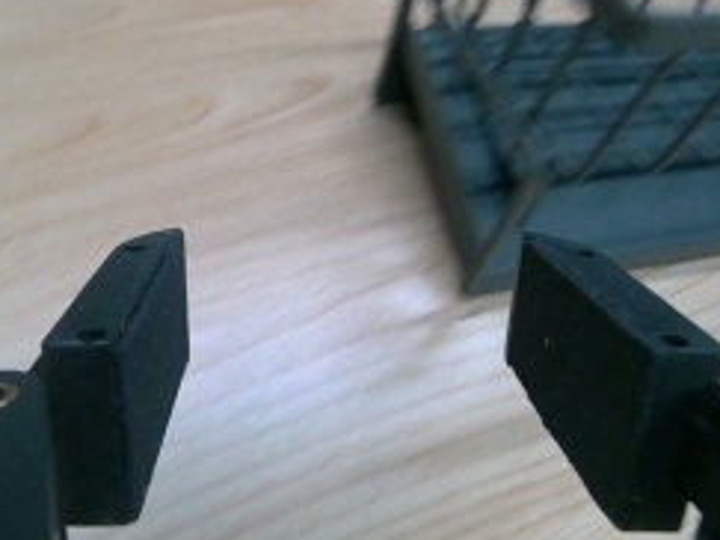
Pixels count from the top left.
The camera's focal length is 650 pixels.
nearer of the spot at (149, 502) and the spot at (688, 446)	the spot at (688, 446)
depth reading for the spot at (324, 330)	0.197 m
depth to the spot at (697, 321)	0.232 m
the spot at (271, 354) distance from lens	0.189 m
